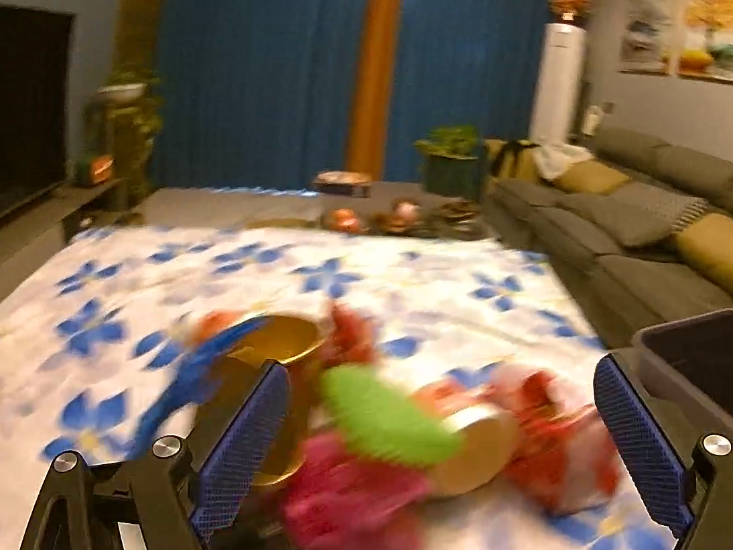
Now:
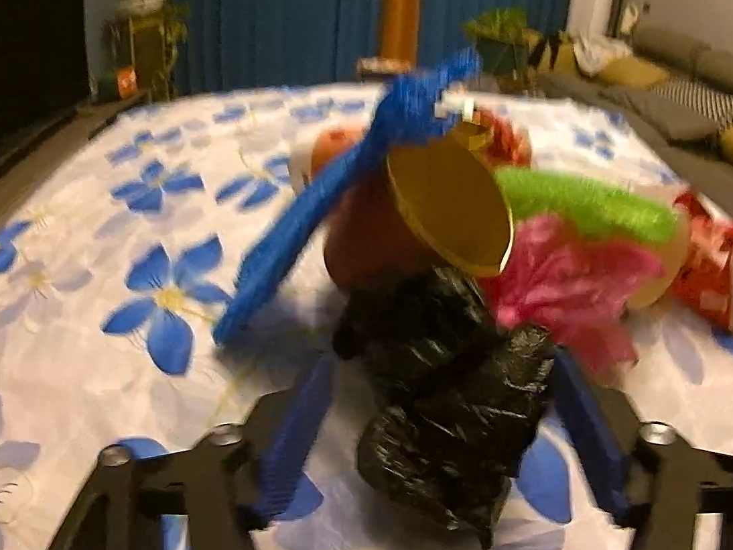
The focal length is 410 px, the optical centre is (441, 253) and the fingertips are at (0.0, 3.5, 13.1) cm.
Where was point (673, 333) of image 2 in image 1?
[494, 517]
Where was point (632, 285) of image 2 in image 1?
[395, 502]
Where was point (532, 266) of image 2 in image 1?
[316, 475]
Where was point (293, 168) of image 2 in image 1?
[182, 344]
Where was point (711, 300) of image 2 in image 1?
[540, 488]
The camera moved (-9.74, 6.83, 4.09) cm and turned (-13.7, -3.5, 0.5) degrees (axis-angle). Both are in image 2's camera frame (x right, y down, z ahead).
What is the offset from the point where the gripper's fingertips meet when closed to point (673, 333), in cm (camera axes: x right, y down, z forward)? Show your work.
Same point in image 1: (494, 517)
Lens distortion: too large to triangulate
Depth ≈ 23.0 cm
Right of the camera ≈ 15.0 cm
Down from the camera ≈ 5.2 cm
From the fingertips = (right, down, depth) - fingertips = (15.0, 5.2, 23.0) - (0.0, 3.5, 13.1) = (15.0, 1.7, 9.9) cm
Between the fingers? no
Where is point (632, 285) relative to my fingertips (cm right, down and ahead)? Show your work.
Same point in image 1: (395, 502)
Lens distortion: too large to triangulate
Depth ≈ 17.2 cm
Right of the camera ≈ 8.7 cm
Down from the camera ≈ 1.4 cm
From the fingertips = (right, down, depth) - fingertips = (8.7, 1.4, 17.2) - (0.0, 3.5, 13.1) = (8.7, -2.1, 4.1) cm
Between the fingers? no
